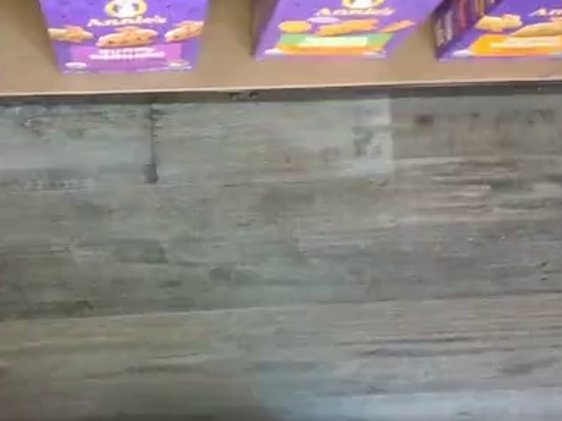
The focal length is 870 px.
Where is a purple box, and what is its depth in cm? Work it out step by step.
Position in the image: (124, 6)
Edges: (42, 8), (206, 8)
Apparent size = 206 - 42 = 164 px
Actual size ≈ 13.7 cm
Depth = focal length × actual size / apparent size = 870 × 13.7 / 164 = 72.7 cm
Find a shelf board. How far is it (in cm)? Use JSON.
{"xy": [28, 74], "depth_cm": 88.8}
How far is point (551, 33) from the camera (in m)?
0.84
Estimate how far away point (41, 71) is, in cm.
88.8
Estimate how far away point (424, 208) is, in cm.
96.3
